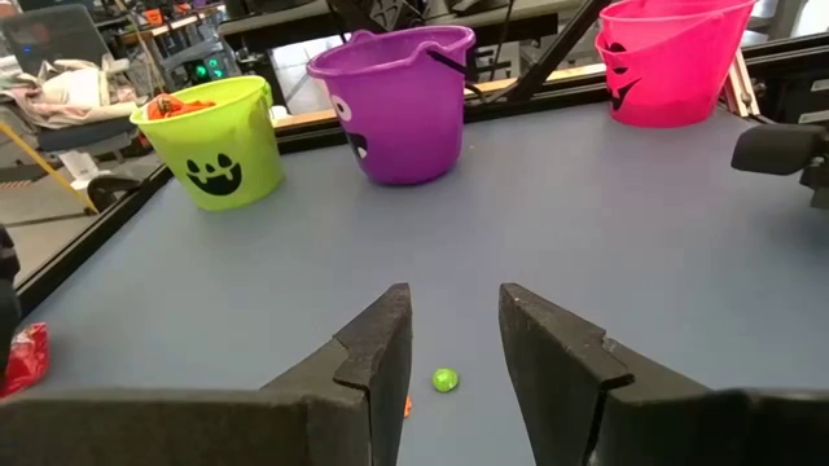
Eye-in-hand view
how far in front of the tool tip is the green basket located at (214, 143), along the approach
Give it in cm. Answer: 34.3 centimetres
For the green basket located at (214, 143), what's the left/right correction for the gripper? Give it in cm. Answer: left by 22.2 centimetres
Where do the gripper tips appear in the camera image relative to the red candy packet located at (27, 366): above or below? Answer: above
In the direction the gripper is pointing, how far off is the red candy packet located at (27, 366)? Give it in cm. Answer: 15.1 centimetres
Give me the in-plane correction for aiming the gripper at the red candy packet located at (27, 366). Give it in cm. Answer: left by 29.0 centimetres; down by 13.4 centimetres
